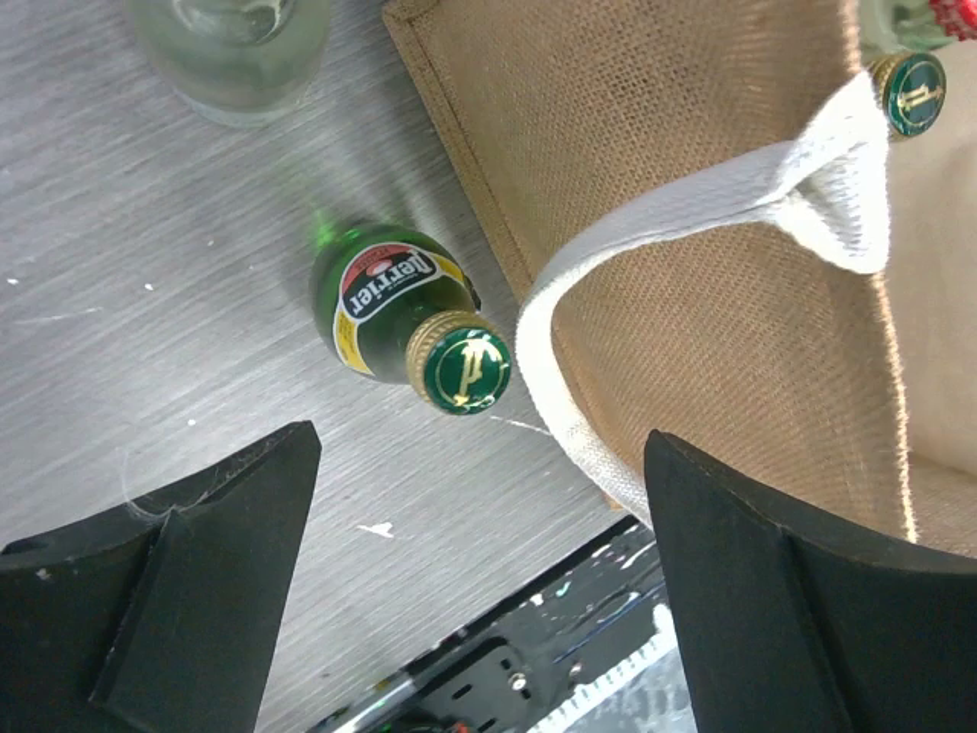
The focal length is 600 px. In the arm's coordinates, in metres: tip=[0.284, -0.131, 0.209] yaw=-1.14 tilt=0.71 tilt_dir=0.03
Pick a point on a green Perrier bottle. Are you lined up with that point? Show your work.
Green Perrier bottle: at (394, 306)
Going straight down, the gripper lands at: (462, 419)
Error right in the image ~ -0.010 m
Error up in the image ~ 0.026 m
Image right, in the arm's axes = (cos(yaw), sin(yaw)) = (cos(-1.14), sin(-1.14)) = (0.418, -0.909)
Image up, in the arm's axes = (-sin(yaw), cos(yaw)) = (0.909, 0.418)
Move = error right * image right + error up * image up = -0.010 * (0.418, -0.909) + 0.026 * (0.909, 0.418) = (0.019, 0.020) m
Goal = tip + move = (0.284, -0.131) + (0.019, 0.020) = (0.303, -0.111) m
Length of the move = sqrt(0.019**2 + 0.020**2) = 0.028 m
Lined up (within 0.02 m)? 0.028 >= 0.02, so no
